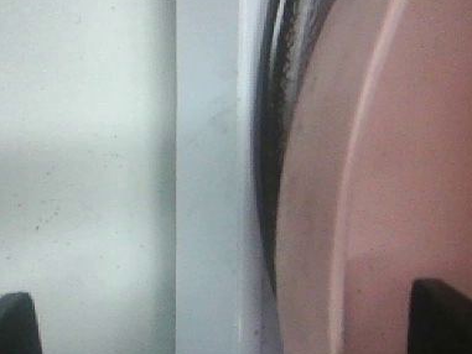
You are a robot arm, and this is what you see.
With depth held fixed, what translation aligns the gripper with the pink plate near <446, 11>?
0.059 m to the right, 0.053 m up.

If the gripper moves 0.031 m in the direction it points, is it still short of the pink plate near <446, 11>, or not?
Yes.

